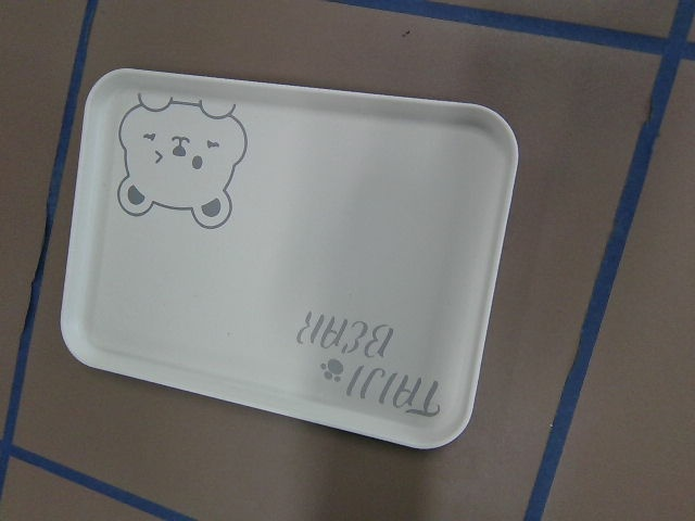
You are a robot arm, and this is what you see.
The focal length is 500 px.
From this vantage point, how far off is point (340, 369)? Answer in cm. I'd say 34.7 centimetres.
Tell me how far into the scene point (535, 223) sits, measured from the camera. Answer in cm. Point (535, 223) sits about 31.6 centimetres away.
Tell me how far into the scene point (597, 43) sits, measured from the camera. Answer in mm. Its depth is about 305 millimetres.
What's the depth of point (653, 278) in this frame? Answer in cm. Around 30.3 centimetres.
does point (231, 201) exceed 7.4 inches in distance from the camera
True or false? True.
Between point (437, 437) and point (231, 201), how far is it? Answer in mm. My estimate is 214 millimetres.
